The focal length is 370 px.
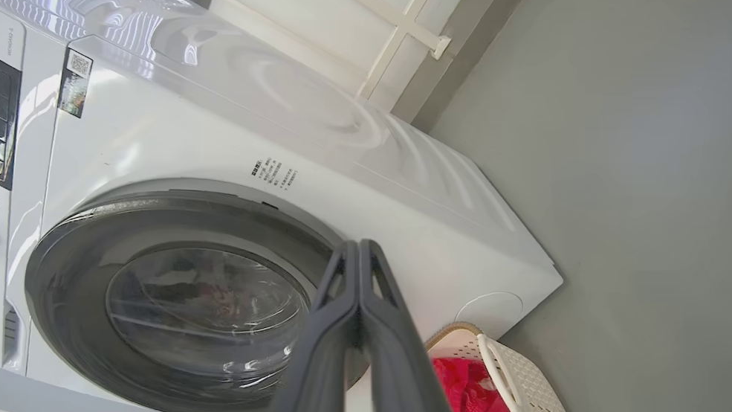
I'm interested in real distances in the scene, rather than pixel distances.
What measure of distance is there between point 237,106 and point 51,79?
7.26 inches

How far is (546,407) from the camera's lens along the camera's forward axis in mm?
416

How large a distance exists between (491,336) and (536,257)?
0.14 metres

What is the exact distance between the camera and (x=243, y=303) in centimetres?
53.9

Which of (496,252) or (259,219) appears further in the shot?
(496,252)

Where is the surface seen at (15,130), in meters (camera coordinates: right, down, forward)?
(-0.380, -0.081, 0.357)

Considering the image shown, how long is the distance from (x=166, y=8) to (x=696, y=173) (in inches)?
31.14

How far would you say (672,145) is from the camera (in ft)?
1.68

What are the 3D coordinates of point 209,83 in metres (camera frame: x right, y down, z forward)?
(-0.182, -0.141, 0.403)

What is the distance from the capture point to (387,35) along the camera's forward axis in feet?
3.62

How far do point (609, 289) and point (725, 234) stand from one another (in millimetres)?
151

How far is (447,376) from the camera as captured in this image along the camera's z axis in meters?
0.55

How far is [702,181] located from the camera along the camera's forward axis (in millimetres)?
463

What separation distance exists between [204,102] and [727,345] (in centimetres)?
60.3

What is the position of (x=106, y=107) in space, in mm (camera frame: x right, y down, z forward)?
(-271, -102, 355)

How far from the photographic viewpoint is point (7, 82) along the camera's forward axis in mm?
332

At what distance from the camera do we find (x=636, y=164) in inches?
21.74

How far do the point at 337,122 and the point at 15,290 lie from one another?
1.648 feet

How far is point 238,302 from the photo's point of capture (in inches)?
21.10

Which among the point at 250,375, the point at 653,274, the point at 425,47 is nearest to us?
the point at 653,274

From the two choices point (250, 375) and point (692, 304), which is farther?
point (250, 375)

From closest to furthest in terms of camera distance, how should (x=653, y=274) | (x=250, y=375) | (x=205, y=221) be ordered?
(x=205, y=221)
(x=653, y=274)
(x=250, y=375)
